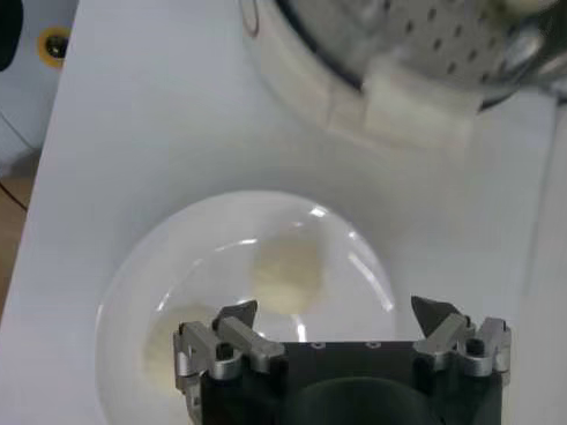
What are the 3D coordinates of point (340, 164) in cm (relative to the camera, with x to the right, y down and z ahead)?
(6.7, -5.6, 44.2)

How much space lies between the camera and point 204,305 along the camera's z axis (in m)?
0.406

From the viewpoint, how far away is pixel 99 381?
36.8 cm

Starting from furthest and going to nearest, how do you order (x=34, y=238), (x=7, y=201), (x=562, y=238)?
1. (x=7, y=201)
2. (x=562, y=238)
3. (x=34, y=238)

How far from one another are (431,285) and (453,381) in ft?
1.141

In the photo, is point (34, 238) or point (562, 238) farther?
point (562, 238)

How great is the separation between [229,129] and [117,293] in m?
0.197

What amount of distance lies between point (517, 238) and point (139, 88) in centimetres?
50.1

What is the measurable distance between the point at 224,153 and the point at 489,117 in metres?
0.347

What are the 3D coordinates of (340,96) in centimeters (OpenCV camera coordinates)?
(4.5, -9.0, 29.5)

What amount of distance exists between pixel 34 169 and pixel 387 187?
86.7cm

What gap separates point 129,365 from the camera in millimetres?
384

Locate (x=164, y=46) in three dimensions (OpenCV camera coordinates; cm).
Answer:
(-12.0, -16.9, 40.3)

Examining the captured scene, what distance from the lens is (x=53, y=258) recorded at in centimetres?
38.2

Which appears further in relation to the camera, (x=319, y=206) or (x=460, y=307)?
(x=460, y=307)

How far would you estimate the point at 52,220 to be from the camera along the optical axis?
383mm

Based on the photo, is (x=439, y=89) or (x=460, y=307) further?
(x=460, y=307)

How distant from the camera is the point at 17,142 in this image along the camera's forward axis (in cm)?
88.2

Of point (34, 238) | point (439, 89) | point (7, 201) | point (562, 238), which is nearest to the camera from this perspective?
point (439, 89)

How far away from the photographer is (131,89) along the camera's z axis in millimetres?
397

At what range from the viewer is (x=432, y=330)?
18.4cm

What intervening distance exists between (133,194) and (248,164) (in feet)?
0.395

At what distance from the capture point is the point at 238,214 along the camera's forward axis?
15.63 inches
